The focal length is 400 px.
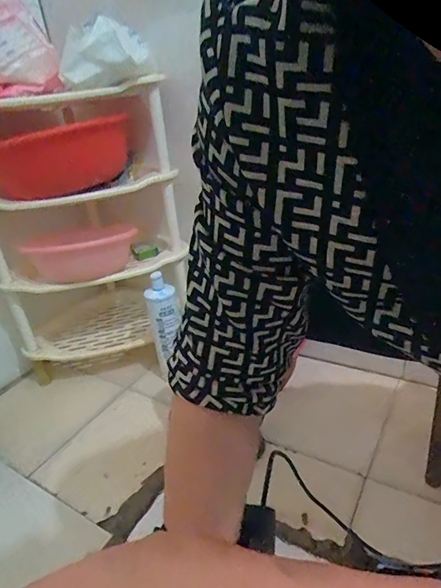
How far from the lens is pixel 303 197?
0.717 feet

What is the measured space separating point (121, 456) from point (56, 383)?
373 millimetres

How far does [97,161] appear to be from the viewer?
0.896 meters

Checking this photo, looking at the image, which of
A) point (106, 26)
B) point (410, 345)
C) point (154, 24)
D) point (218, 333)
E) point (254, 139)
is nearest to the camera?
point (254, 139)

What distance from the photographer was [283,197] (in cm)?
22.1

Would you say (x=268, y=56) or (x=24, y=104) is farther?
(x=24, y=104)

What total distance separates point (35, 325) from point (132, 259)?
15.19 inches

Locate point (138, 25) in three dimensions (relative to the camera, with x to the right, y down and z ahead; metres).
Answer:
(-0.174, -0.570, 0.857)

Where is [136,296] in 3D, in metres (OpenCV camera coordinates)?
(-0.276, 0.008, 1.326)

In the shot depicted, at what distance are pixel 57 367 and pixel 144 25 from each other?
2.917ft

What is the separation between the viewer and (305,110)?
0.194 meters

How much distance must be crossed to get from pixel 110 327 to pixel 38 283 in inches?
11.76

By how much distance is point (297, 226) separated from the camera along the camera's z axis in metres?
0.227

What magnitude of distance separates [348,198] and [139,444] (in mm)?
814

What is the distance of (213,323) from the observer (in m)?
0.294

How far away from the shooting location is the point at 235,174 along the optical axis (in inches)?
9.42

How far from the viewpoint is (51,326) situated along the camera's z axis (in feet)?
3.995

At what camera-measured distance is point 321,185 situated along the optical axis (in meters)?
0.211

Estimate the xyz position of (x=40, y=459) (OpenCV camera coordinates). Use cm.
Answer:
(-38.9, 35.7, 87.2)

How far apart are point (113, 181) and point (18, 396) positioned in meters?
0.616

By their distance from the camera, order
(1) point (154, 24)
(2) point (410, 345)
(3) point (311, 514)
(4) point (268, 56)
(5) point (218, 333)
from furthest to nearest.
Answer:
(1) point (154, 24) → (3) point (311, 514) → (5) point (218, 333) → (2) point (410, 345) → (4) point (268, 56)

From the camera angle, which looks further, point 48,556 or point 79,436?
point 79,436
